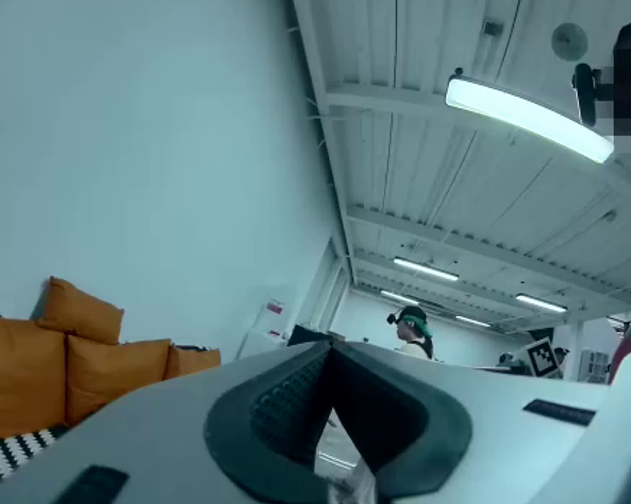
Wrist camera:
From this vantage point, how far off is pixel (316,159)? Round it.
roughly 6 feet

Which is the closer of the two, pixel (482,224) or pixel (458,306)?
pixel (482,224)

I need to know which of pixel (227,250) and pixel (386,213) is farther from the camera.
pixel (386,213)

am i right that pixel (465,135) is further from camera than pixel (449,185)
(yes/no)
no

